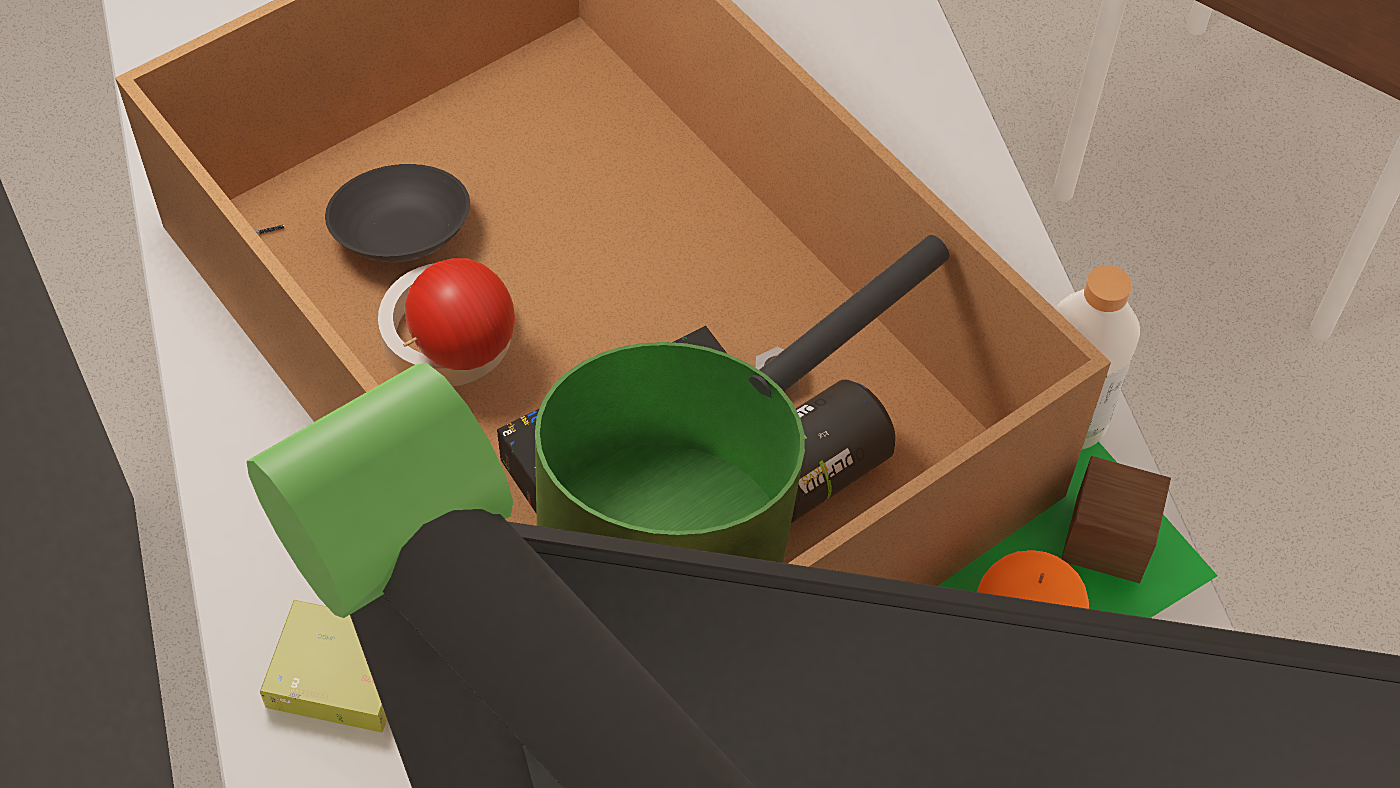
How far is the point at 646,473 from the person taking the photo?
1357 millimetres

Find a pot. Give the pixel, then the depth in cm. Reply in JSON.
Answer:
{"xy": [694, 433], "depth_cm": 136.7}

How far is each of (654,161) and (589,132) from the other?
2.39 inches

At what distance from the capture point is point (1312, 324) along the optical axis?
255.0 centimetres

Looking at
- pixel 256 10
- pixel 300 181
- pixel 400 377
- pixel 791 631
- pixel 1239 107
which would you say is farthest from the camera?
pixel 1239 107

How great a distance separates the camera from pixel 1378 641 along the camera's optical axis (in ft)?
7.606

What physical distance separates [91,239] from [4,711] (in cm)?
131.8

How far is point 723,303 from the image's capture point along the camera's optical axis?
5.008 ft

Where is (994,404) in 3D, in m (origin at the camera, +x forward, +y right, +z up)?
(1.439, 0.212, -0.008)

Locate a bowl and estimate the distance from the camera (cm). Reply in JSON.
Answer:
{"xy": [398, 212], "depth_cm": 156.4}

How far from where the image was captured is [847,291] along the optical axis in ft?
5.038

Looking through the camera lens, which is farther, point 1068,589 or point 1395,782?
point 1068,589

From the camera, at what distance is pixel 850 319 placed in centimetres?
133.0

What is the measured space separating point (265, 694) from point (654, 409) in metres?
0.319

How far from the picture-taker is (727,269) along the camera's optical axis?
1.545 meters

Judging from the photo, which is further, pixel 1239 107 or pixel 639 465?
pixel 1239 107

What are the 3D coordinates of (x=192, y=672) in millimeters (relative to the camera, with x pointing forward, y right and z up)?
(2265, -574, -315)

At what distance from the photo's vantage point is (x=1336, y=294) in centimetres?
247.9

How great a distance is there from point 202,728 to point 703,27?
1114mm
